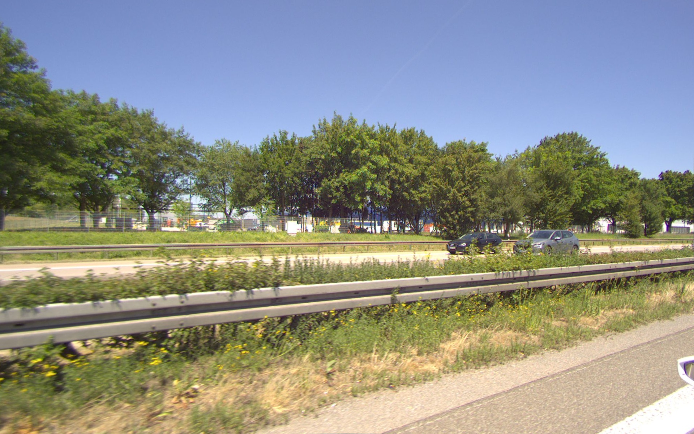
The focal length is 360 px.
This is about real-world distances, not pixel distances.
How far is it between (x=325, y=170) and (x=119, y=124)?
25.2m

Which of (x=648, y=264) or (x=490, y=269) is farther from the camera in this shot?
(x=648, y=264)

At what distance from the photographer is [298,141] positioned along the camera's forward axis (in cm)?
4859

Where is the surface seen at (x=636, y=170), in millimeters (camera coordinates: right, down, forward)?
(63371, -10376, 78638)

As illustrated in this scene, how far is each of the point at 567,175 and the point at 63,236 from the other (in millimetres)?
50190

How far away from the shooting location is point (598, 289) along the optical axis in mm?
7211

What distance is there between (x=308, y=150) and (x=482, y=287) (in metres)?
38.6

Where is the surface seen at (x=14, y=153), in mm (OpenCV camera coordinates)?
(-28134, -5367, 29895)

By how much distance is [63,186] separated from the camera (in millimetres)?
28191

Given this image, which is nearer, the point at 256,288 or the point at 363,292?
the point at 256,288

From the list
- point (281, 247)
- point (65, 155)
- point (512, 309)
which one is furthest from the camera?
point (65, 155)

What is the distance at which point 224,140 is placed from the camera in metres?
52.3

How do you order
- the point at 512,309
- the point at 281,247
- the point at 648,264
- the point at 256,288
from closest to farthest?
1. the point at 256,288
2. the point at 512,309
3. the point at 648,264
4. the point at 281,247

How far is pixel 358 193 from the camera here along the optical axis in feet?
127

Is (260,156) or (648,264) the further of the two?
(260,156)

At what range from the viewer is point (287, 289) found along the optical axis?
12.2 ft

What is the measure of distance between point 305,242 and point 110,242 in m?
11.7

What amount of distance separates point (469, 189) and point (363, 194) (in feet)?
36.4

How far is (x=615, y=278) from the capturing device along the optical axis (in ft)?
24.0

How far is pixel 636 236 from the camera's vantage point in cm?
4784

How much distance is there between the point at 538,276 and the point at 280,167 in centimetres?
3948

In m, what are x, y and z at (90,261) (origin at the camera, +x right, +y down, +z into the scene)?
(-11.37, 1.77, 15.59)

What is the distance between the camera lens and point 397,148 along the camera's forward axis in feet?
142
